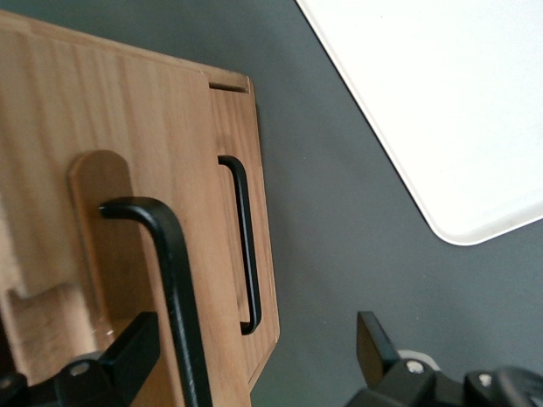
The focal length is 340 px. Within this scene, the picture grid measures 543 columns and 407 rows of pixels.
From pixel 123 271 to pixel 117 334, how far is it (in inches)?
1.10

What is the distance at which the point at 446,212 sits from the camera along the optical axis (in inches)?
13.97

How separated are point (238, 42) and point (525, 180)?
337 mm

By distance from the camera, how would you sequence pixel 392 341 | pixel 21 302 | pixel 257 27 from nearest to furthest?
pixel 21 302, pixel 257 27, pixel 392 341

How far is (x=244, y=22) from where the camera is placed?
380mm

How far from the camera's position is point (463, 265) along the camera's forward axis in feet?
1.192

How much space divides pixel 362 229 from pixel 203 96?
0.246m

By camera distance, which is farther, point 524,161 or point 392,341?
point 392,341

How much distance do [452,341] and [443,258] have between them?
0.347ft

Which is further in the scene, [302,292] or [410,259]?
[302,292]

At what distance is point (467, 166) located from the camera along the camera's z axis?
0.337 metres

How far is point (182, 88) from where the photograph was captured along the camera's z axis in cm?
20.7

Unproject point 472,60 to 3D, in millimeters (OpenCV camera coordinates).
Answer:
(191, -136, 314)

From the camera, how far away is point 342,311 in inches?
16.85

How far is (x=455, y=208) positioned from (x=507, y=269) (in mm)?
85

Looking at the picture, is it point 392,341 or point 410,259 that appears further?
point 392,341

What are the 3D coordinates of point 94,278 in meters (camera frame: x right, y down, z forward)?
(-0.075, 0.032, 0.142)

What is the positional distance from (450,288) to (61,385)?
38.5 centimetres

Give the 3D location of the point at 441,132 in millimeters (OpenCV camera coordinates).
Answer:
(172, -72, 338)

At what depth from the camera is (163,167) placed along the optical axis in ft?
0.616

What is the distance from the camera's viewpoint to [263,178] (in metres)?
0.419

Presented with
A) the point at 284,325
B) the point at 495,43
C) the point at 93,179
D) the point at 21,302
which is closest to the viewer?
the point at 21,302

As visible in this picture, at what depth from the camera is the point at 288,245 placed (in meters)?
0.432
